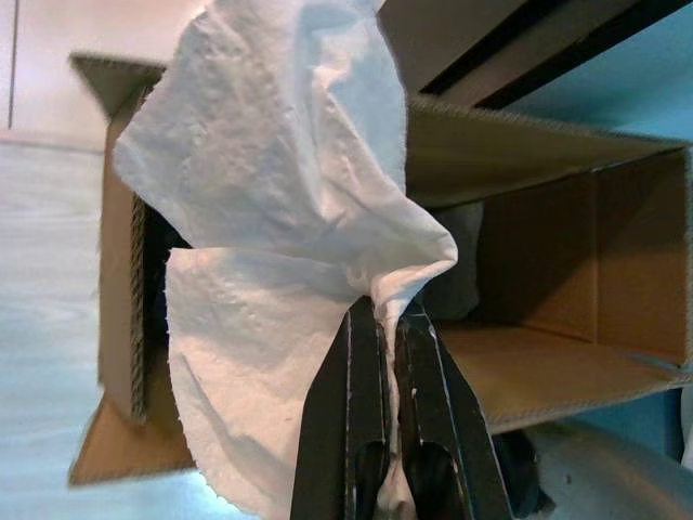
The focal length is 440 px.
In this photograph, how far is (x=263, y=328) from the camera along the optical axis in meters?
0.114

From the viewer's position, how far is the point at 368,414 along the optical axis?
0.070 m

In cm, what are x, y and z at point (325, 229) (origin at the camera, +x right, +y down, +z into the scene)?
(-0.5, -0.7, 9.7)

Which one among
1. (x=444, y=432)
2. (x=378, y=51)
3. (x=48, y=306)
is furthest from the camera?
(x=48, y=306)

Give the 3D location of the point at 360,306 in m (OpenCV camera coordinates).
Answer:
(0.002, 0.010, 0.092)

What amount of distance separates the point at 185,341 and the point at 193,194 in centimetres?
4.2

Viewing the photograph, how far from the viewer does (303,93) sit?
8.6cm

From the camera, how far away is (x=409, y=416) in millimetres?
71

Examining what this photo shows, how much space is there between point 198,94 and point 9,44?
70.9cm

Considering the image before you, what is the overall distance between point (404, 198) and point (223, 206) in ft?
0.157

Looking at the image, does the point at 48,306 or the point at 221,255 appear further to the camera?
the point at 48,306

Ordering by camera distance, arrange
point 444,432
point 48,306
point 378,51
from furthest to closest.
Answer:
point 48,306
point 378,51
point 444,432

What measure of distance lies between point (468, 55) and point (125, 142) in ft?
1.379

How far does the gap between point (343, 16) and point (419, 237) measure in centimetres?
4.7

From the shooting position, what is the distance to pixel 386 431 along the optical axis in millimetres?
69

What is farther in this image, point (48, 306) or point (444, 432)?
point (48, 306)

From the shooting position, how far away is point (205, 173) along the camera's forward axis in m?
0.107

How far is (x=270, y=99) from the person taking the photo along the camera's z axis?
8.7 centimetres

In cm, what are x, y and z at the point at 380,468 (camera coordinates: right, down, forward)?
(0.5, 3.2, 6.7)

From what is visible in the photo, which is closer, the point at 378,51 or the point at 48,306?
the point at 378,51

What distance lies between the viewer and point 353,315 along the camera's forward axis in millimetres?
89

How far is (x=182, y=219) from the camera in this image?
120 mm

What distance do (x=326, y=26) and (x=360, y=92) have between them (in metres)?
0.015
